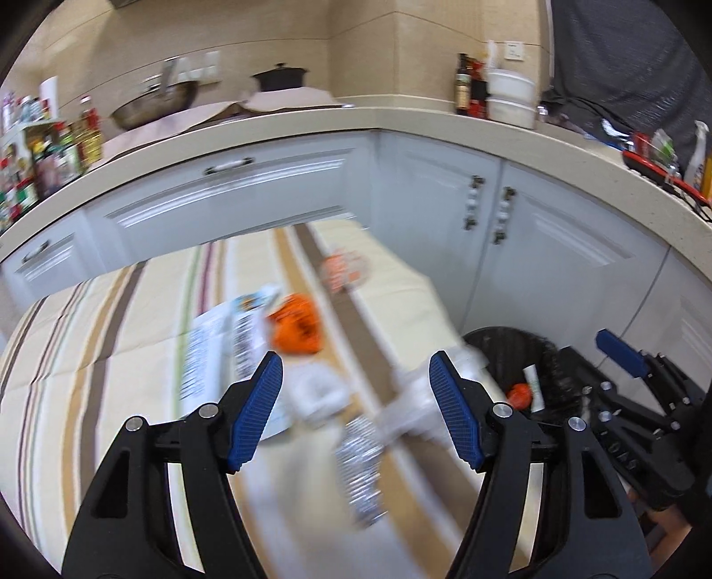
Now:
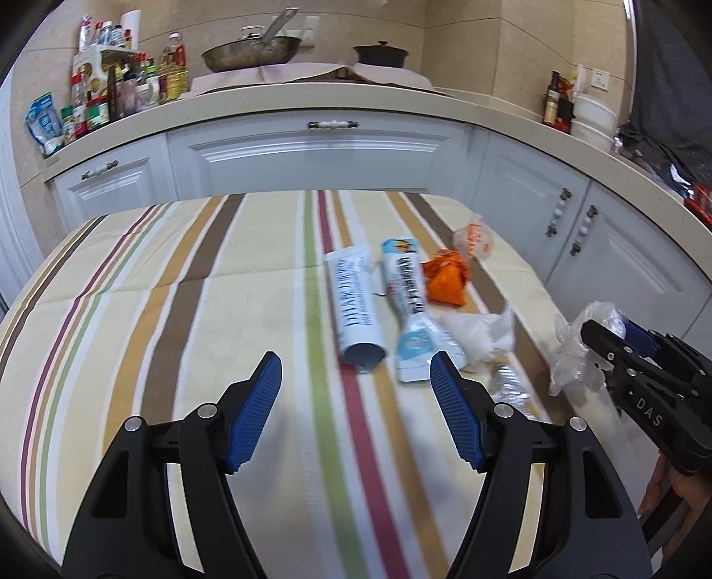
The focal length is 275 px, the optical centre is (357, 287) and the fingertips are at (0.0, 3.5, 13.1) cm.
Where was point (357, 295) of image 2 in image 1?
[201, 363]
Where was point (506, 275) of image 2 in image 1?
[382, 300]
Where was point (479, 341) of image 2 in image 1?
[298, 402]
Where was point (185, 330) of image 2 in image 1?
[97, 406]
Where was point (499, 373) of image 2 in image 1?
[350, 425]
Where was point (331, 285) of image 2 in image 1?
[188, 354]
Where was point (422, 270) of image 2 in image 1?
[272, 323]
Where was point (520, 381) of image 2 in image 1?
[374, 432]
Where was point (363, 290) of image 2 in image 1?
[208, 357]
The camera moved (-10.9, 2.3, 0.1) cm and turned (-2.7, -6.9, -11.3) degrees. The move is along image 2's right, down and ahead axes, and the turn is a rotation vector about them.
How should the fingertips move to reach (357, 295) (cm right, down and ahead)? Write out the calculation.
Same point in image 1: (201, 363)
Lens distortion: too large to triangulate
Depth by eye ≈ 19.6 cm
Right of the camera = (x - centre x) * depth / focal length = (357 - 357) * 19.6 / 275 = 0.0 cm
Down from the camera = (y - centre y) * depth / focal length = (295 - 287) * 19.6 / 275 = 0.6 cm
From the fingertips = (right, down, depth) - fingertips = (0.0, 0.6, 19.6) - (0.0, 3.5, 13.1) = (0.0, -2.9, 6.5) cm
Between the fingers? no
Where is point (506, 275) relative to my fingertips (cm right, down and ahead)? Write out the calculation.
Same point in image 1: (382, 300)
Lens distortion: too large to triangulate
Depth by eye ≈ 27.6 cm
Right of the camera ≈ 16.6 cm
Down from the camera ≈ -1.4 cm
From the fingertips = (right, down, depth) - fingertips = (16.6, -1.4, 27.6) - (0.0, 3.5, 13.1) = (16.6, -4.9, 14.5) cm
Between the fingers? no
